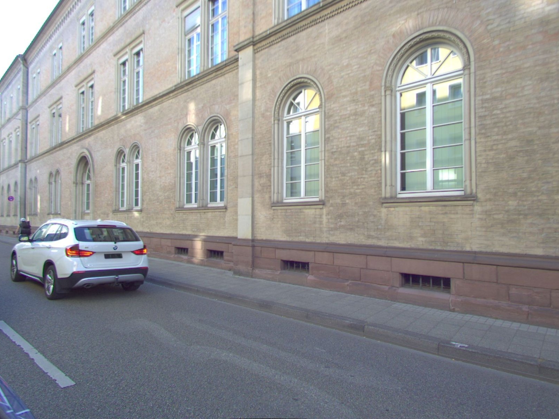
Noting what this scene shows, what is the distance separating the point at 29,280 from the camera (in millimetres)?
7884

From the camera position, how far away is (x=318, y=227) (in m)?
7.48

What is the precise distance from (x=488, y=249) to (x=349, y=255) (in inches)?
93.4

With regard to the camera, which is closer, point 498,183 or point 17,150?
point 498,183

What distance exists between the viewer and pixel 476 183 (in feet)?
17.9

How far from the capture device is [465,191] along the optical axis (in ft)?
19.0

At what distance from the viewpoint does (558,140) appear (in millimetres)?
4835

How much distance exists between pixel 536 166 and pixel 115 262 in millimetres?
6785

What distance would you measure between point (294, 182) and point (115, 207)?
34.8 ft

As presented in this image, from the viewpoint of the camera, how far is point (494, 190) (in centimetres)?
534

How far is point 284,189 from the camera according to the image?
8.45 metres

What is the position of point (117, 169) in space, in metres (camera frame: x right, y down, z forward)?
(-7.34, -1.75, 15.58)

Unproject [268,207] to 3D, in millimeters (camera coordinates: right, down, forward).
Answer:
(-278, -41, 8530)

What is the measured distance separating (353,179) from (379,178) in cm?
56

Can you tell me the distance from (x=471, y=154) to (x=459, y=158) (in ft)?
2.74

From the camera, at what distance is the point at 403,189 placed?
21.4ft

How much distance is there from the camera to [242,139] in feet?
29.6

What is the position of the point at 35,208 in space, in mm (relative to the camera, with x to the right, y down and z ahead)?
(-18172, -80, 25505)

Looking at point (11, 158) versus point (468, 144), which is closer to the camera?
point (468, 144)

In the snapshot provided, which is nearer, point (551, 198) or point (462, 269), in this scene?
point (551, 198)

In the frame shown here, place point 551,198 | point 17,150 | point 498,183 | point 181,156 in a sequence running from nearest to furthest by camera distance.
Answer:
point 551,198 < point 498,183 < point 181,156 < point 17,150

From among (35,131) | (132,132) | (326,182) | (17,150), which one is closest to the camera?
(326,182)

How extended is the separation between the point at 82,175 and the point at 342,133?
1736cm
